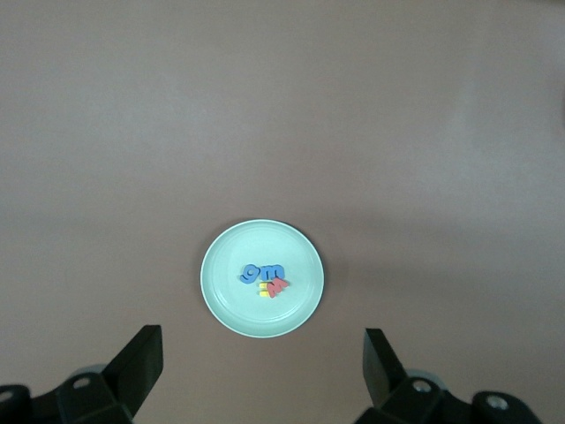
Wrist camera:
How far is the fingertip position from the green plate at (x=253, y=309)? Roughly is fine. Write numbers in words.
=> Seventeen inches.
